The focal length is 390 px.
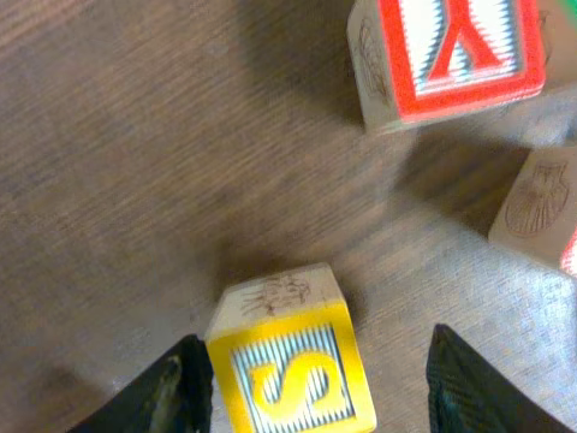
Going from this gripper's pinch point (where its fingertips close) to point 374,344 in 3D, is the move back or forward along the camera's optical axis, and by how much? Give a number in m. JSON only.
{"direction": "forward", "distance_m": 0.019}

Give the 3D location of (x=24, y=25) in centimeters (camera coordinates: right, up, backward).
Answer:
(-6.9, 5.0, -10.4)

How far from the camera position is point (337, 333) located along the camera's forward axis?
81 millimetres

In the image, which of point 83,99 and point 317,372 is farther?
point 83,99

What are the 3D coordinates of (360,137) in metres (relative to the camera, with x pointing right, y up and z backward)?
(0.020, 0.022, -0.107)

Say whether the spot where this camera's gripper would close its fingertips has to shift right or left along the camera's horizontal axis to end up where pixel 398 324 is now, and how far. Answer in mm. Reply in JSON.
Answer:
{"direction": "right", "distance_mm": 29}

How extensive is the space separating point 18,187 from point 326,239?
8.6 centimetres

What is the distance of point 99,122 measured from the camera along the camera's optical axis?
107 millimetres

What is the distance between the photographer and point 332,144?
10.7 centimetres

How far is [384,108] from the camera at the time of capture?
84mm

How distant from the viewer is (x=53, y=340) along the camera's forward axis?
4.49 inches

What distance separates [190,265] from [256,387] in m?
0.04

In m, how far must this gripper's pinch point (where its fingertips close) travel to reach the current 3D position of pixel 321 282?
0.02

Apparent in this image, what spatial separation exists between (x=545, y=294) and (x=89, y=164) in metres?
0.14

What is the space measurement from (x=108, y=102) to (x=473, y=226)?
0.11m

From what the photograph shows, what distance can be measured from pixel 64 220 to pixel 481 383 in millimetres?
109

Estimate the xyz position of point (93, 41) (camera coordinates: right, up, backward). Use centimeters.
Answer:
(-5.1, 4.6, -10.5)

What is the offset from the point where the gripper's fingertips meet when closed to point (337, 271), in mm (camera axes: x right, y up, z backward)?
(11, 18, -17)

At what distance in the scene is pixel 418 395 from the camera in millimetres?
116

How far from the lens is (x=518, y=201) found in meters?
0.10

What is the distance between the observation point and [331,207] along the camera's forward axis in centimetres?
11.0

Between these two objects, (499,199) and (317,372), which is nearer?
(317,372)

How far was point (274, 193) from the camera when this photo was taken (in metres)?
0.11

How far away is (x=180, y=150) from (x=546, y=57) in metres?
0.09

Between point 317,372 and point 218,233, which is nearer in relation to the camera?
point 317,372
